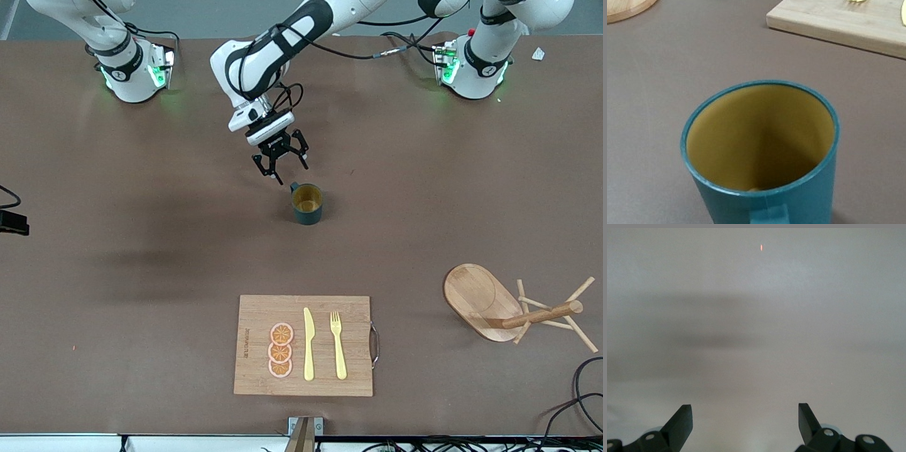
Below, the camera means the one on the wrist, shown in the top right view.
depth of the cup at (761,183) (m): 0.269
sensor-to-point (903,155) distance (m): 0.284
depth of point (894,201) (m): 0.254
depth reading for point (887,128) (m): 0.309
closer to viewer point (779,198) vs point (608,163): point (779,198)
